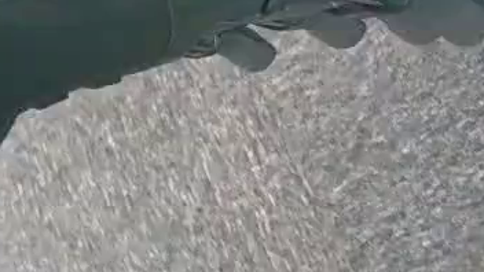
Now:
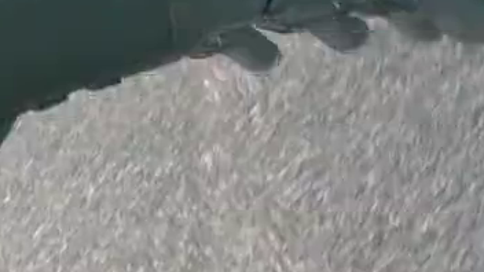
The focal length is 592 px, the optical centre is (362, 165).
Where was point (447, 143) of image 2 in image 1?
[452, 76]
